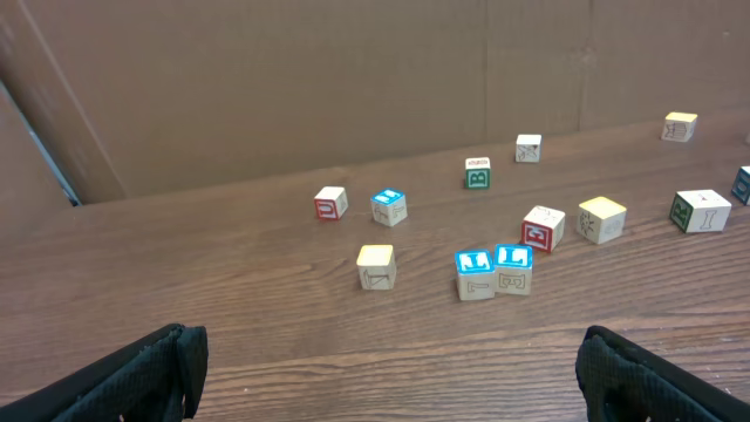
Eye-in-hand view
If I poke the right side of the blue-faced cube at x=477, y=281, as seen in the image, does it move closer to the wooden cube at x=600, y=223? no
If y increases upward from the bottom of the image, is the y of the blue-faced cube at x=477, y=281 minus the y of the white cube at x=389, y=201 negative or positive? negative
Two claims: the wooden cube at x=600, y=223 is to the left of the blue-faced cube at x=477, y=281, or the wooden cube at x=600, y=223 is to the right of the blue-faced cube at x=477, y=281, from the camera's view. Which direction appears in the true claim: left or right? right
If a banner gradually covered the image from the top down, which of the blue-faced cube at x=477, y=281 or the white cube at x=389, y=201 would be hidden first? the white cube
